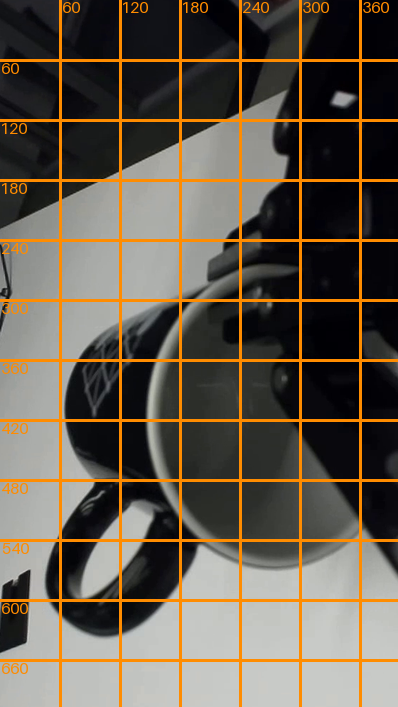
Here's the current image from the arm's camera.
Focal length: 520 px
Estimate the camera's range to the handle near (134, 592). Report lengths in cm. 15
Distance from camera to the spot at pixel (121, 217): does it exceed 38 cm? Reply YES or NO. YES.
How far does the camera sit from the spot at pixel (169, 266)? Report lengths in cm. 53
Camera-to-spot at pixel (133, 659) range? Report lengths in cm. 40
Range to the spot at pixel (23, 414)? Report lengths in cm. 76
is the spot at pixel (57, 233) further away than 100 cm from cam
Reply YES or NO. NO.
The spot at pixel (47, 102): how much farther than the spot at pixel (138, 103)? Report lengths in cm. 53
